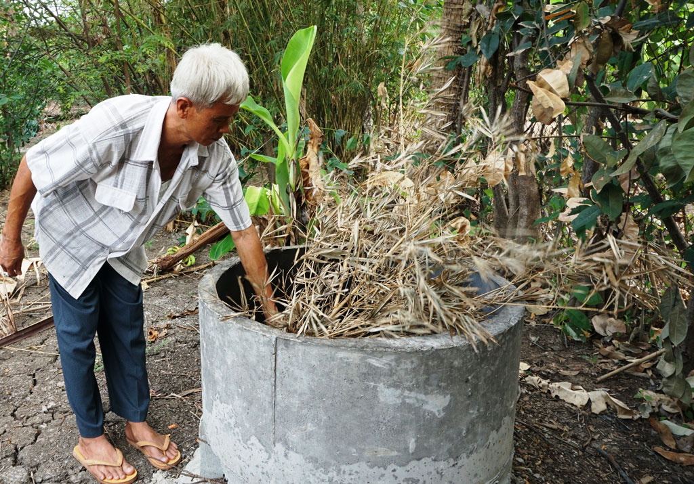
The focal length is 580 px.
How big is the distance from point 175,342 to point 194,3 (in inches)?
78.1

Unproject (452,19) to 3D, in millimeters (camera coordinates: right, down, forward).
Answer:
(422, -893, 2336)

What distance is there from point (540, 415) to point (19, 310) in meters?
2.34

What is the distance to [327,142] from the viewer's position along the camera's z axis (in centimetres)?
330

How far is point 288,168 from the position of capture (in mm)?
2010

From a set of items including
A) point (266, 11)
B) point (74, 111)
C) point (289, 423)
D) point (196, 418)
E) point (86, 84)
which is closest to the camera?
point (289, 423)

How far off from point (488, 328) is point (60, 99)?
12.6 ft

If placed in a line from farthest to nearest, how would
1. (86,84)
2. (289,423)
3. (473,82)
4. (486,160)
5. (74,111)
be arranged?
(74,111), (86,84), (473,82), (486,160), (289,423)

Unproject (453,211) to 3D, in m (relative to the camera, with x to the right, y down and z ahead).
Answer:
(0.31, -0.09, 1.69)

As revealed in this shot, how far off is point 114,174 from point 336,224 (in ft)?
1.94

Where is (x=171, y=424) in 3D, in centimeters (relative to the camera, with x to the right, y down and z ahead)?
(-60, 63, 201)

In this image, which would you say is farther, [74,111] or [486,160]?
[74,111]

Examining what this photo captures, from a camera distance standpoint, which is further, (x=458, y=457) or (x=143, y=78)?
(x=143, y=78)

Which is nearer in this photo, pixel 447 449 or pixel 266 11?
pixel 447 449

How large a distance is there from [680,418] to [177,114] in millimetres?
1977

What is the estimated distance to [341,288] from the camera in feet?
4.82

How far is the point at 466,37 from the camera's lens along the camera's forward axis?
2.24 meters

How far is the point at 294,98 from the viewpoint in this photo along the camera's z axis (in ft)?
5.90

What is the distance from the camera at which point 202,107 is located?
1366 millimetres

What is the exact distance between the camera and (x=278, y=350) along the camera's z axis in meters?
1.25

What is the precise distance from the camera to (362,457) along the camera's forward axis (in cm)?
126

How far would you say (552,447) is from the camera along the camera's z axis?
196 centimetres

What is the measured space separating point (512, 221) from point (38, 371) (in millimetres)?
2118
